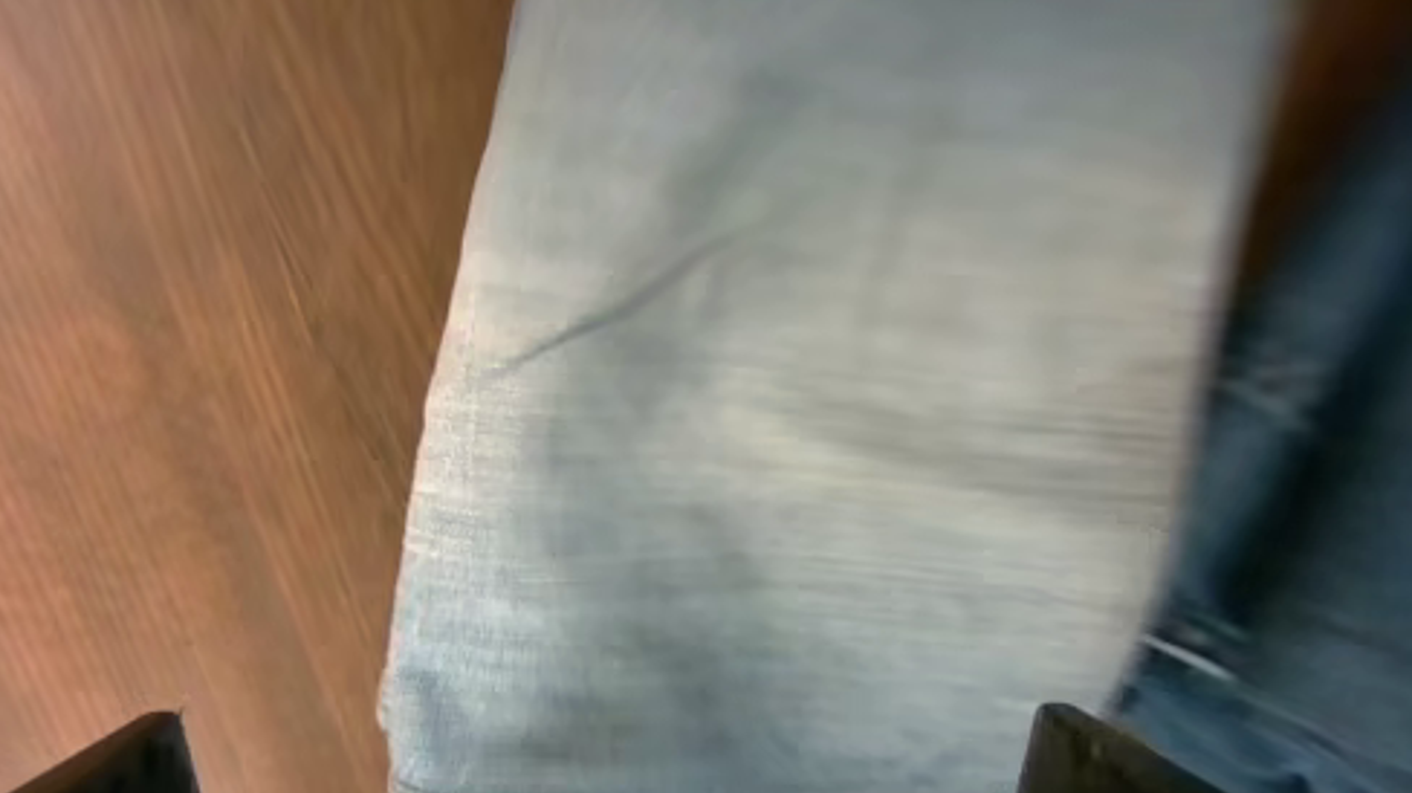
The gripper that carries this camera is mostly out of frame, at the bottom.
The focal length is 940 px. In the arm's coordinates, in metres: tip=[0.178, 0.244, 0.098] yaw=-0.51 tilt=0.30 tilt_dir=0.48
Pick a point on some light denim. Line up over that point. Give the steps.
Light denim: at (875, 131)
Where the gripper would land: (542, 536)
Gap right in the image ≈ 0.056 m
Gap up in the image ≈ 0.069 m
Image right, in the arm's axes = (cos(yaw), sin(yaw)) = (cos(-0.51), sin(-0.51)) = (0.873, -0.488)
Image up, in the arm's axes = (-sin(yaw), cos(yaw)) = (0.488, 0.873)
Move = gap right * image right + gap up * image up = 0.056 * (0.873, -0.488) + 0.069 * (0.488, 0.873) = (0.083, 0.033) m
New position = tip + move = (0.178, 0.244) + (0.083, 0.033) = (0.261, 0.277) m
Length of the move = sqrt(0.083^2 + 0.033^2) = 0.089 m
Lined up already (within 0.02 m)? 0.089 >= 0.02, so no
